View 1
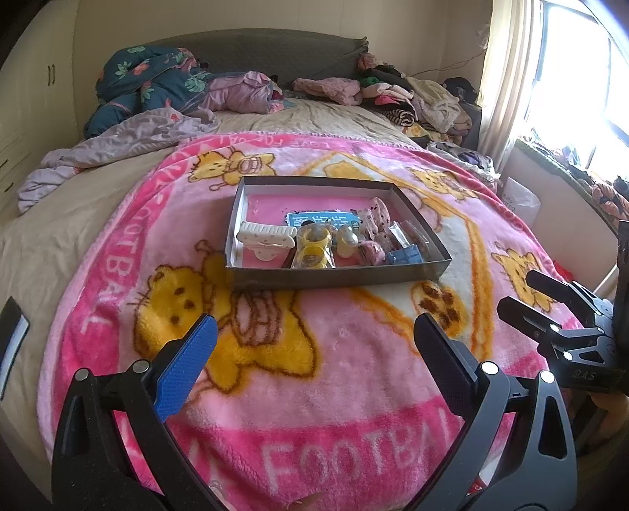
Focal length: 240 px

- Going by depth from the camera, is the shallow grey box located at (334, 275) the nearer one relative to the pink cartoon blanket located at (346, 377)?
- No.
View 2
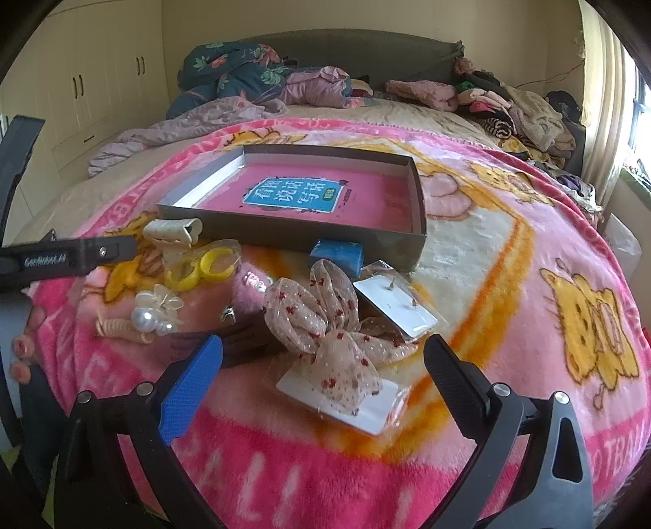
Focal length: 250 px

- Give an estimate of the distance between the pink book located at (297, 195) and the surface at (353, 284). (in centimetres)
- 17.7 cm.
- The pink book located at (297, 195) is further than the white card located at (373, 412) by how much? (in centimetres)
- 19.2 cm.
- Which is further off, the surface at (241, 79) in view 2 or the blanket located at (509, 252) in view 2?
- The surface at (241, 79) in view 2.
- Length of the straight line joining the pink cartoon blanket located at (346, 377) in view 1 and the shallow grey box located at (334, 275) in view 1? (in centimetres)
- 11.5 cm.
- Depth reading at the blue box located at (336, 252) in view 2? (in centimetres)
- 20.2 cm.
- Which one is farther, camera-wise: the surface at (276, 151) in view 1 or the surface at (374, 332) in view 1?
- The surface at (276, 151) in view 1.
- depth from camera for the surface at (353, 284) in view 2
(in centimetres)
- 18.7 cm.
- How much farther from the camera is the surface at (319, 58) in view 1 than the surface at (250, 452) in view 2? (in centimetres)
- 139.0 cm.
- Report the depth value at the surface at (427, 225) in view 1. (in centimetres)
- 36.9 cm.
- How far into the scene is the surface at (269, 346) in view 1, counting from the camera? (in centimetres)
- 22.8 cm.
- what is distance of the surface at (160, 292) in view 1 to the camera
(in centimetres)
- 25.3 cm.
